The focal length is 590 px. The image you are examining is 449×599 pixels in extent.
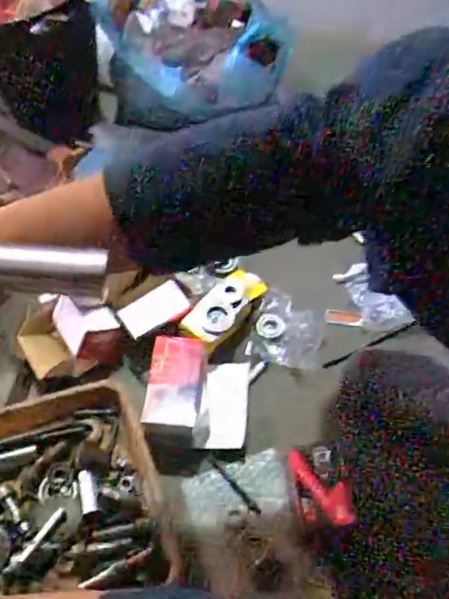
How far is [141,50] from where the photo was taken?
86.1cm

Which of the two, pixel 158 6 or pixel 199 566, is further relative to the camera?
pixel 158 6

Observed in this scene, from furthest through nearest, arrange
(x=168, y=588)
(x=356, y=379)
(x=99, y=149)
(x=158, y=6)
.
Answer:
(x=99, y=149), (x=158, y=6), (x=356, y=379), (x=168, y=588)

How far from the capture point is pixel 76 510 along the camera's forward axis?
0.69 metres

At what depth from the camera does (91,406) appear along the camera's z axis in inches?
29.74

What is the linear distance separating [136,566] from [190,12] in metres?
0.73

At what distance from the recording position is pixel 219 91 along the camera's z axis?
85.2 cm

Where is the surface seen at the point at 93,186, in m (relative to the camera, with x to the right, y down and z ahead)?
(-0.215, -0.185, 0.964)

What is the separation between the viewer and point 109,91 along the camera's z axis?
969 mm

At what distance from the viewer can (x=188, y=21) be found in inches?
32.79

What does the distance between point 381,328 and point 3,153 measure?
0.69m

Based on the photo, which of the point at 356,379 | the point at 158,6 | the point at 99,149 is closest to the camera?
the point at 356,379

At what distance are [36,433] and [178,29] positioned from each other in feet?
1.91

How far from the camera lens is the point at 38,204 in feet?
3.16

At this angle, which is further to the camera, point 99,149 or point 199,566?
point 99,149

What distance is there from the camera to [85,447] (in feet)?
2.41

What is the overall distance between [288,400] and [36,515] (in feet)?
1.20

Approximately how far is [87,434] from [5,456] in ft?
0.35

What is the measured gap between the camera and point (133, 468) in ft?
2.38

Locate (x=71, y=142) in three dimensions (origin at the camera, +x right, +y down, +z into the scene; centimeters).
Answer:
(-25.5, -26.1, 98.2)

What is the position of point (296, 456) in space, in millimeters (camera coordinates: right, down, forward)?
(83, 183, 675)

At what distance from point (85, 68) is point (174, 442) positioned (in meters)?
0.60
